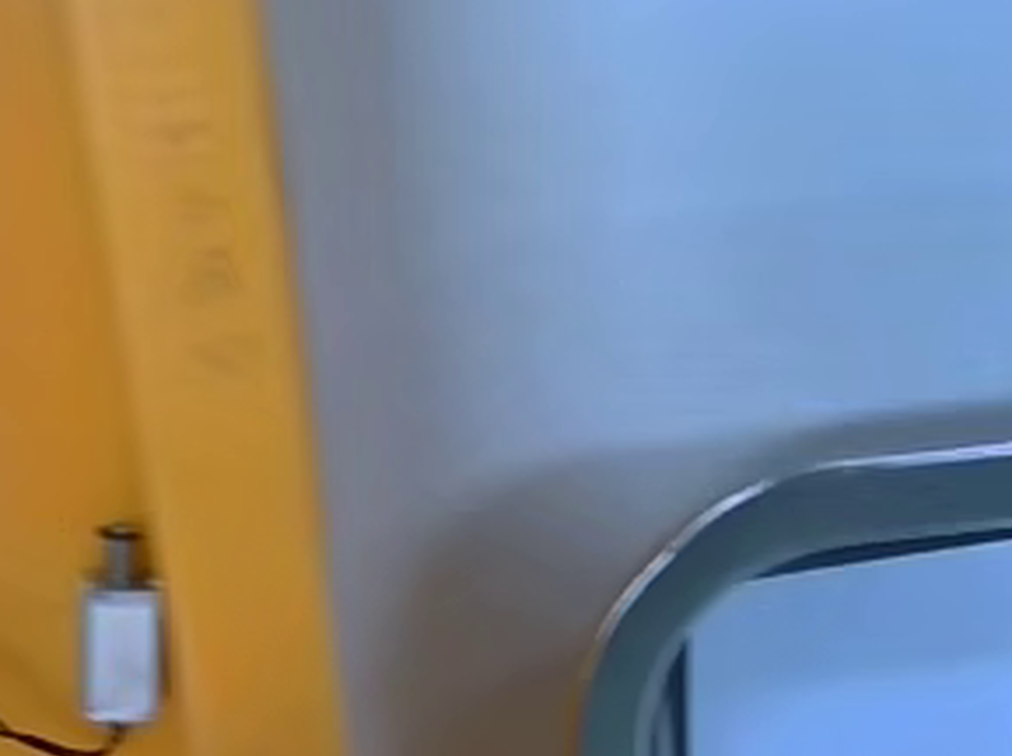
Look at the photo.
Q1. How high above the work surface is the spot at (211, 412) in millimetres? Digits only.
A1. 67

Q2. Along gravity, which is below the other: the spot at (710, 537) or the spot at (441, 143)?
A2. spot at (441, 143)

